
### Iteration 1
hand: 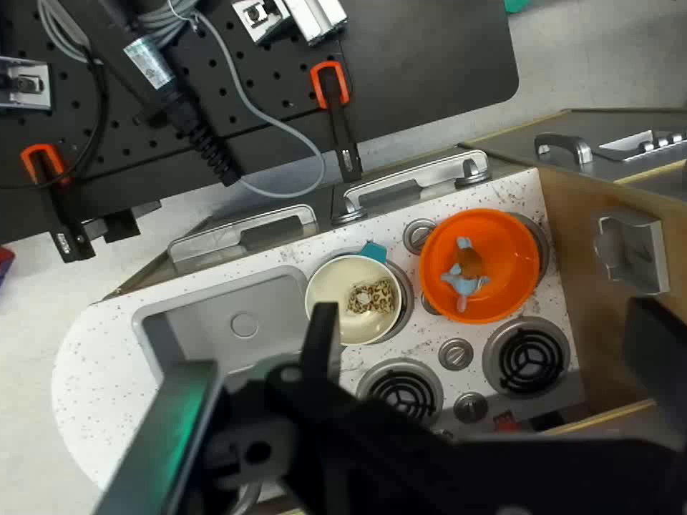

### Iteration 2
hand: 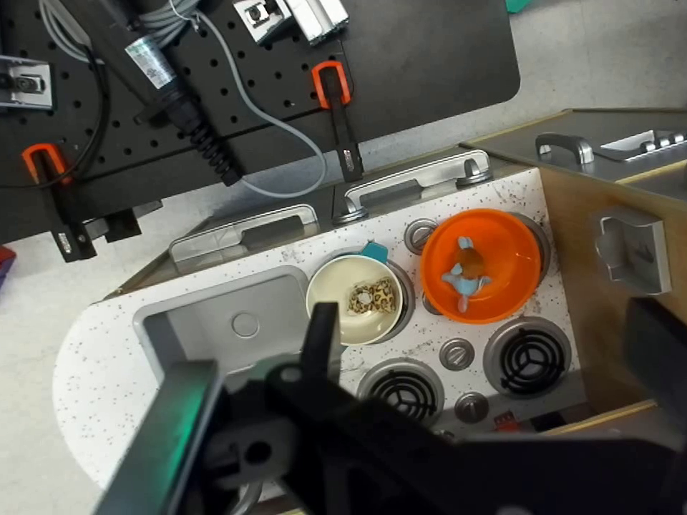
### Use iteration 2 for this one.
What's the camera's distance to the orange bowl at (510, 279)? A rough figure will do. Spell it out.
Seventy centimetres

